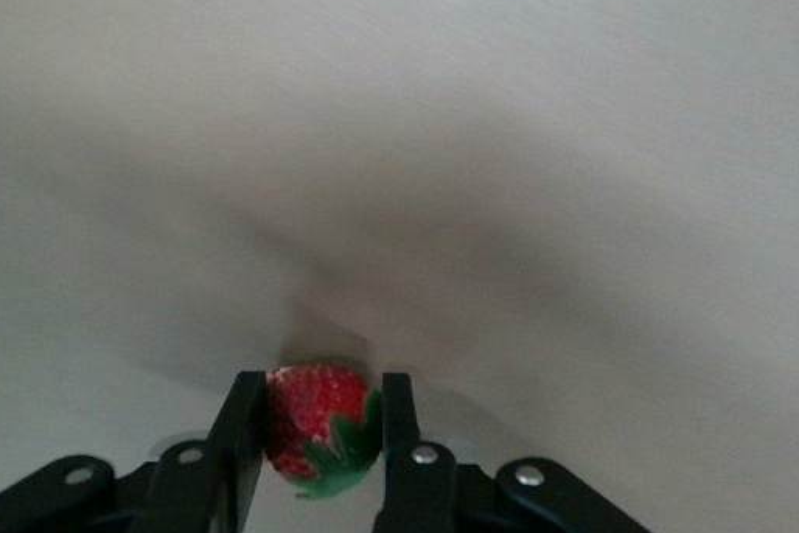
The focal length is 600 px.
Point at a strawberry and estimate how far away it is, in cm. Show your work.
Pixel: (325, 414)
Opposite edges: (323, 364), (323, 496)
Apparent size = 496 - 364 = 132 px
Actual size ~ 3.1 cm
Depth = focal length * actual size / apparent size = 600 * 3.1 / 132 = 14.1 cm
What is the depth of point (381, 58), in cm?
14.8
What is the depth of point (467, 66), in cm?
14.6
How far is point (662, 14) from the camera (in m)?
0.139
